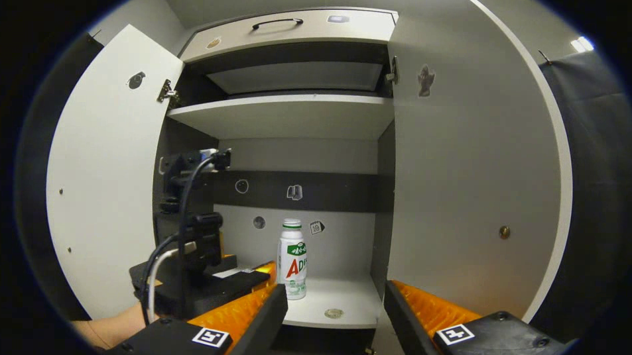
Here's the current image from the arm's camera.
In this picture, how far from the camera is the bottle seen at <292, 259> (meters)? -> Approximately 0.405 m
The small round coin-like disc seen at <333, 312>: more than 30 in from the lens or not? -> No
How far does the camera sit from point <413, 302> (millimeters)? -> Approximately 95 mm
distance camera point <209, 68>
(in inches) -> Approximately 16.8 in
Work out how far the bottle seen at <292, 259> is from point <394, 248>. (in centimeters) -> Approximately 22.1 cm
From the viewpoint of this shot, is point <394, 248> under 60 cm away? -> Yes
